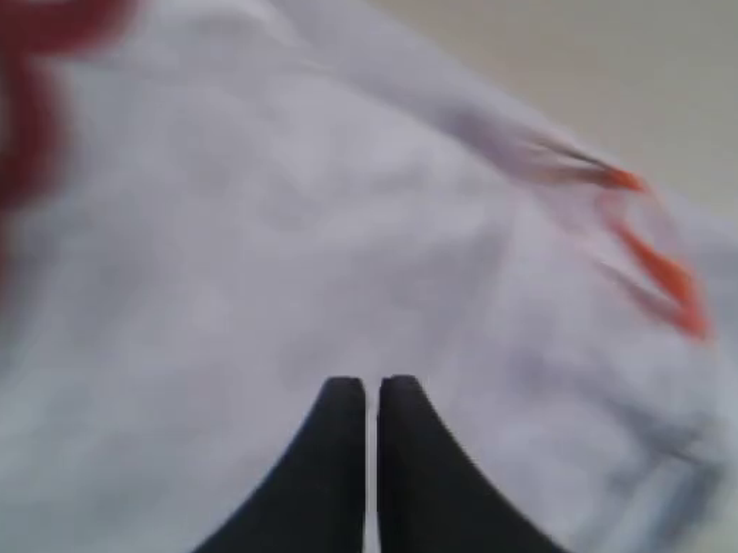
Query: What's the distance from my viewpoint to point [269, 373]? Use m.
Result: 0.209
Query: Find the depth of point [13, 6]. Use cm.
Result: 17.4
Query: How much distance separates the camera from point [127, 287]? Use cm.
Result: 19.4
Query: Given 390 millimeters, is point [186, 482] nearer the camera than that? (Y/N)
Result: Y
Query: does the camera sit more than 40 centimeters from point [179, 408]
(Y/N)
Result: N
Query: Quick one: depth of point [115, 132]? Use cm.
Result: 18.4
